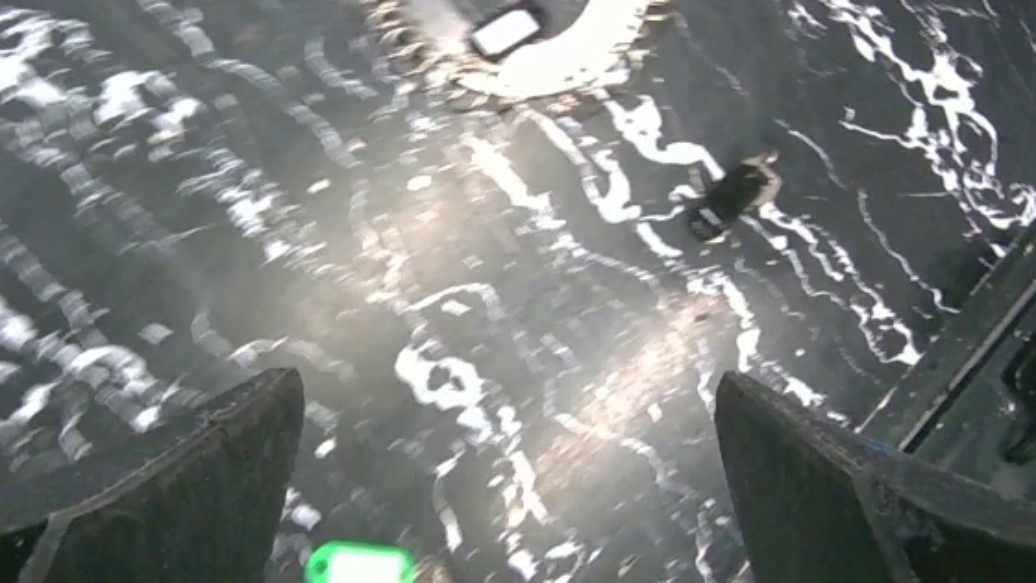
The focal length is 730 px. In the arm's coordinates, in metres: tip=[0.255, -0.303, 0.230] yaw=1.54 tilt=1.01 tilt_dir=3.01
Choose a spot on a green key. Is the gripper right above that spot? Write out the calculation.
Green key: at (363, 570)
Where the gripper would land: (440, 391)
Offset right in the picture ~ -0.034 m
Offset up in the picture ~ -0.084 m
Picture right, in the arm's axes = (cos(yaw), sin(yaw)) = (cos(1.54), sin(1.54)) = (0.031, 1.000)
Picture up, in the arm's axes = (-sin(yaw), cos(yaw)) = (-1.000, 0.031)
Move = offset right * picture right + offset up * picture up = -0.034 * (0.031, 1.000) + (-0.084) * (-1.000, 0.031) = (0.083, -0.037) m
Target = tip + move = (0.255, -0.303) + (0.083, -0.037) = (0.338, -0.340) m
Length of the move = sqrt(0.083**2 + (-0.037)**2) = 0.091 m
Lined up (within 0.02 m)? 0.091 >= 0.02, so no
